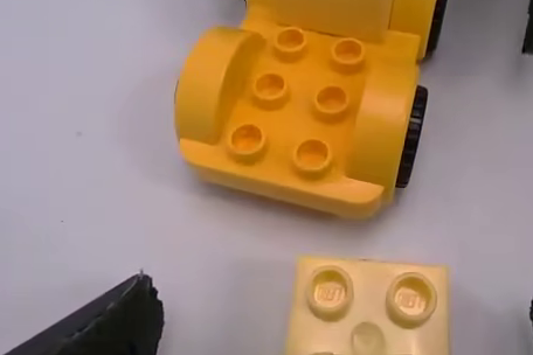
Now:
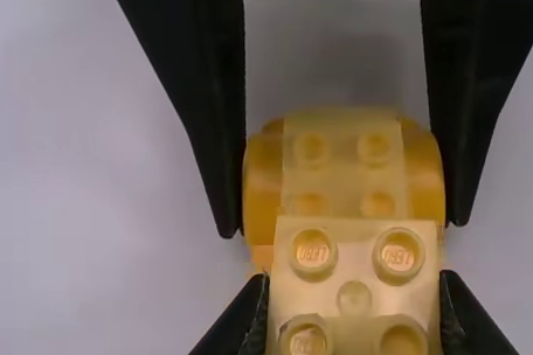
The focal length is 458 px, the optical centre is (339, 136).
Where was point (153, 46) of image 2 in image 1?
moved
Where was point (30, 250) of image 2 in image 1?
[124, 27]
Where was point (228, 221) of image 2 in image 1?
moved
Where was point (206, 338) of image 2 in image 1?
on the gripper
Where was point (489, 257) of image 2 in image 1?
out of view
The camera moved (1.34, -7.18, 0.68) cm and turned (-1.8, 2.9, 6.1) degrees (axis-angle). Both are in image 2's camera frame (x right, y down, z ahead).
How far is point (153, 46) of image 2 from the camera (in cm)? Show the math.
Same point in image 1: it moved, so can't triangulate
Estimated depth ≈ 10.2 cm
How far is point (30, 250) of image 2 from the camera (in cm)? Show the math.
Same point in image 1: (124, 27)
Lens distortion: small
With the camera's turn undone = (124, 27) rotated by (1.8, -2.9, -6.1) degrees = (82, 34)
Parallax in y = 34 − 250 = -216 px
Pixels from centre = 34 − 136 = -102 px
Depth = (focal length × move down − pixels from centre × move ahead) ÷ parallax = (458 × (-7.18) − (-102) × 0.68) ÷ (-216) = (-3288.44 − (-69.36)) ÷ (-216) = -3219.08 ÷ (-216) = 14.9 cm
